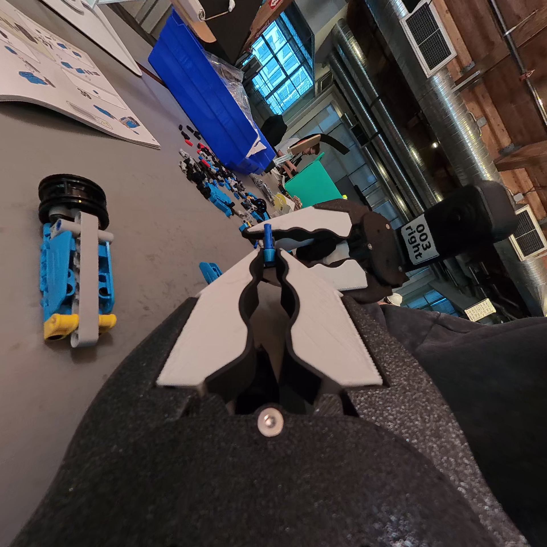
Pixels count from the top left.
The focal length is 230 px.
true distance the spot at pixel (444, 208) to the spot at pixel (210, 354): 20.3 cm
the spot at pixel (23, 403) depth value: 8.8 cm
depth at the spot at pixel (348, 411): 6.0 cm
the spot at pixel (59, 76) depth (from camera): 20.2 cm
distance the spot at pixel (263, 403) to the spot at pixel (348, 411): 14.9 cm
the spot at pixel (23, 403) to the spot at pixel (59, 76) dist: 26.7 cm
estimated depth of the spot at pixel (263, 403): 18.8 cm
